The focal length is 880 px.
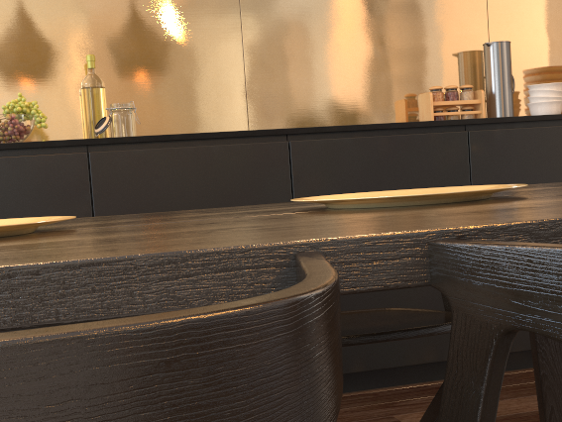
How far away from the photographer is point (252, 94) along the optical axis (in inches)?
138

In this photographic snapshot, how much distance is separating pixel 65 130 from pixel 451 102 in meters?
1.51

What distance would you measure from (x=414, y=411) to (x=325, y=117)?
4.55 feet

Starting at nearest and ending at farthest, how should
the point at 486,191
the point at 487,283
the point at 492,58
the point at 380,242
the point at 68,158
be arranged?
the point at 487,283 → the point at 380,242 → the point at 486,191 → the point at 68,158 → the point at 492,58

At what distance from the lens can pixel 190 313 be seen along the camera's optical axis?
15.7 inches

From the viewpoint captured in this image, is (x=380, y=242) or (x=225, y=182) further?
(x=225, y=182)

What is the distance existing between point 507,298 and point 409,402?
218cm

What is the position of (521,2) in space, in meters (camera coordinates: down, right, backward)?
(-0.90, 1.04, -3.78)

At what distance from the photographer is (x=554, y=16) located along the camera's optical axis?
3.82 meters

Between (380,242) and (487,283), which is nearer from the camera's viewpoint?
(487,283)

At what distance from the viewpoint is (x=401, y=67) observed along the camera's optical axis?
3652 millimetres

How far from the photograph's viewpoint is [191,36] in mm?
3436

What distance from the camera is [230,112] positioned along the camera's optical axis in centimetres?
348

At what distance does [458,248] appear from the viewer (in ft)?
2.24

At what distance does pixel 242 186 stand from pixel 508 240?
207cm

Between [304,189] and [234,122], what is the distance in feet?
2.49

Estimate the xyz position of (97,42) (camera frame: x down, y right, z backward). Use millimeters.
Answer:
(-639, -693, -3350)

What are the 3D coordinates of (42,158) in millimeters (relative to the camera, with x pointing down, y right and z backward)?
(-157, -711, -2630)

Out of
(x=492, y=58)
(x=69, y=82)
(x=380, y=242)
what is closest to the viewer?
(x=380, y=242)

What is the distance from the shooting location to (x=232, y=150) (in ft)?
9.09

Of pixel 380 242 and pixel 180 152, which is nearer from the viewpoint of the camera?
pixel 380 242

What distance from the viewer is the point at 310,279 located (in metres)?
0.50

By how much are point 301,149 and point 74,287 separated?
7.23 feet
